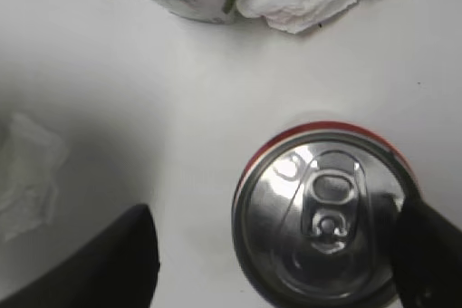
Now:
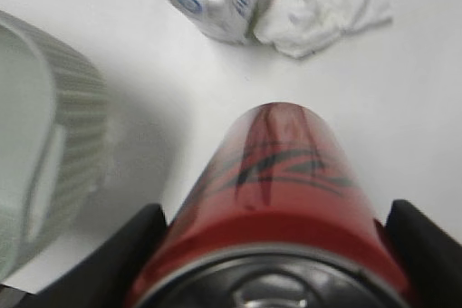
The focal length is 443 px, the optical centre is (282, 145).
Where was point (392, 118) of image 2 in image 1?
[432, 109]
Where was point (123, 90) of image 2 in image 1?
[71, 93]
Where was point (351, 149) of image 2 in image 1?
hidden
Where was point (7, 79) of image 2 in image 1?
out of view
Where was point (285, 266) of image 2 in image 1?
moved
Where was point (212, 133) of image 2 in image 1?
[192, 144]
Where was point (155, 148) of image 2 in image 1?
[120, 167]
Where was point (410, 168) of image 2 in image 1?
[459, 175]
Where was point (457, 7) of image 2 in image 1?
out of view
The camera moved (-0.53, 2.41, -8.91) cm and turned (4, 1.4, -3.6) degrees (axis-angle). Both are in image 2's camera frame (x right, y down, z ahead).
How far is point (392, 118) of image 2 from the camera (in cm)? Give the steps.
Same point in image 1: (432, 109)
Lens distortion: small
Corrected for the turn = (432, 109) rotated by (-4, -1.4, 3.6) degrees = (421, 149)
Shift in y = 149 - 118 = 31 px
Pixels from centre = 149 - 145 = 4 px
Depth = (focal length * move down - pixels from centre * move ahead) / shift = (443 * 2.41 - 4 * (-8.91)) / 31 = (1067.63 - (-35.64)) / 31 = 1103.27 / 31 = 35.6 cm
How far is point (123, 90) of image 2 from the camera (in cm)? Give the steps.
Same point in image 1: (71, 93)
Lens distortion: small
Corrected for the turn = (71, 93) rotated by (-4, -1.4, 3.6) degrees = (62, 110)
Shift in x = 62 - 123 = -61 px
Pixels from centre = 62 - 282 = -220 px
Depth = (focal length * move right - pixels from centre * move ahead) / shift = (443 * (-0.53) - (-220) * (-8.91)) / (-61) = (-234.79 - 1960.2) / (-61) = -2194.99 / (-61) = 36.0 cm
